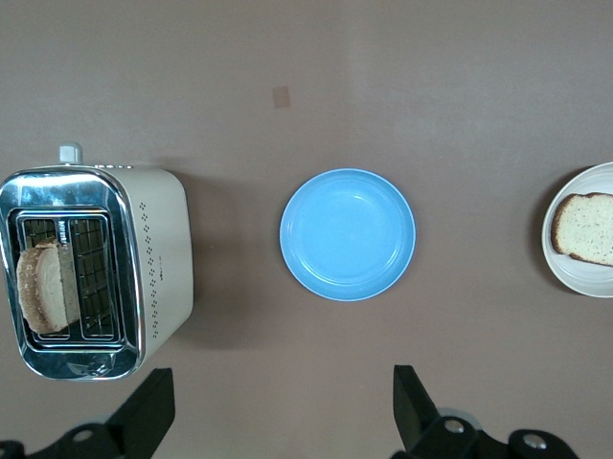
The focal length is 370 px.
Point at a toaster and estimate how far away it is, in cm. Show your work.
Position in the image: (116, 220)
Opposite edges: (90, 166), (104, 379)
Size in the image = sqrt((104 - 90)^2 + (379 - 166)^2) = 213 px
True size ≈ 24.6 cm
Depth = focal length * true size / size in the image = 370 * 24.6 / 213 = 42.7 cm
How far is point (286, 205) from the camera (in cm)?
56.8
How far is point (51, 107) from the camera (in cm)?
56.2
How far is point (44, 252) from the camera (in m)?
0.39
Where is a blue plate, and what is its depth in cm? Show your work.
Position in the image: (348, 224)
Opposite edges: (280, 234), (415, 234)
Size in the image = 415 - 280 = 135 px
True size ≈ 19.9 cm
Depth = focal length * true size / size in the image = 370 * 19.9 / 135 = 54.5 cm
